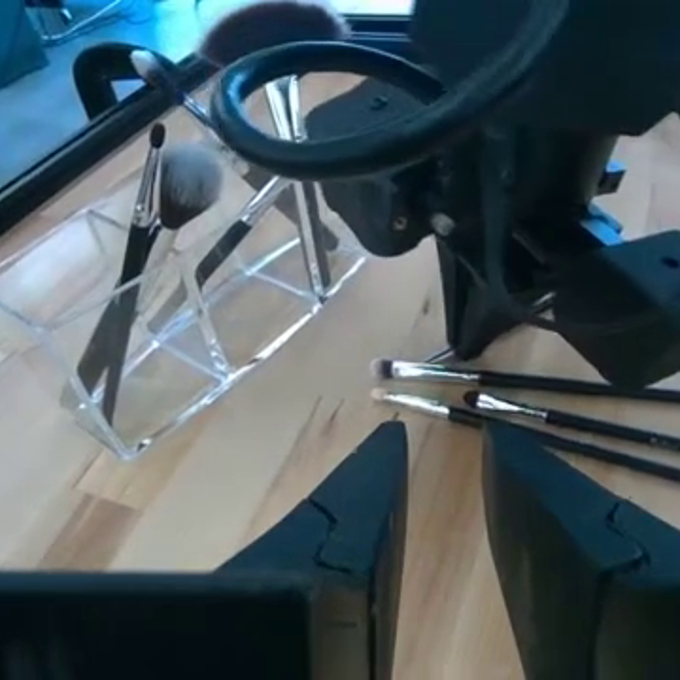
whats the distance gripper tips -> the silver ferrule near column 410, row 403

approx 167 millimetres

gripper pushed 70 millimetres where it points... still short of the brush handle near column 582, row 424? Answer yes or no.

yes

My fingers vs the brush handle near column 582, row 424: how far apart, left to right?

Roughly 69 millimetres to the right.

